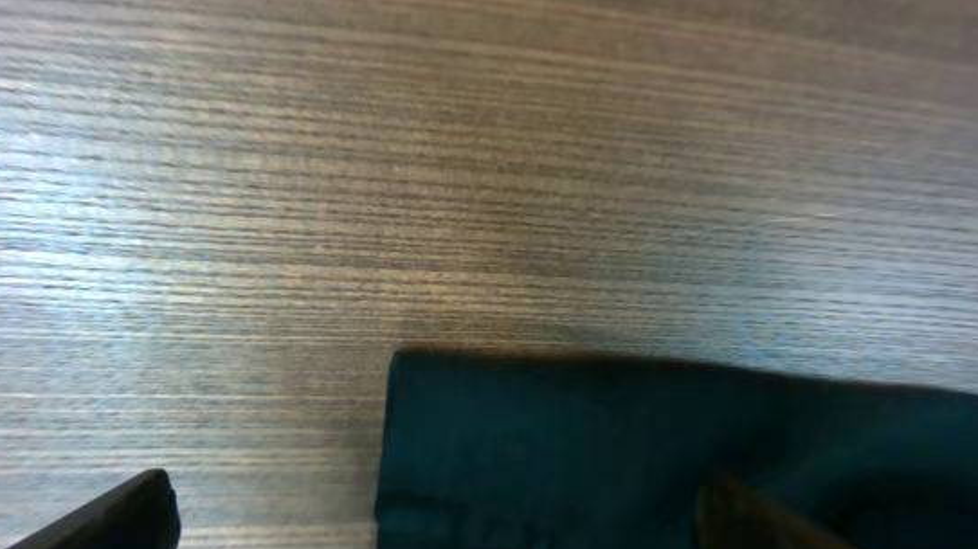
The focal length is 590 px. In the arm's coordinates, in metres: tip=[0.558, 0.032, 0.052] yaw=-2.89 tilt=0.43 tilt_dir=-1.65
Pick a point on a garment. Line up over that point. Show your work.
Garment: at (553, 454)
Spot straight below the gripper: (401, 408)
Gap right in the image ~ 0.043 m
Gap up in the image ~ -0.014 m
Image right, in the arm's axes = (cos(yaw), sin(yaw)) = (cos(-2.89), sin(-2.89)) = (-0.969, -0.249)
Image up, in the arm's axes = (-sin(yaw), cos(yaw)) = (0.249, -0.969)
Move = gap right * image right + gap up * image up = 0.043 * (-0.969, -0.249) + (-0.014) * (0.249, -0.969) = (-0.045, 0.003) m
Target = tip + move = (0.558, 0.032) + (-0.045, 0.003) = (0.513, 0.035) m
Length of the move = sqrt((-0.045)**2 + 0.003**2) = 0.045 m
Lined up before the move (within 0.02 m)? 0.045 >= 0.02, so no
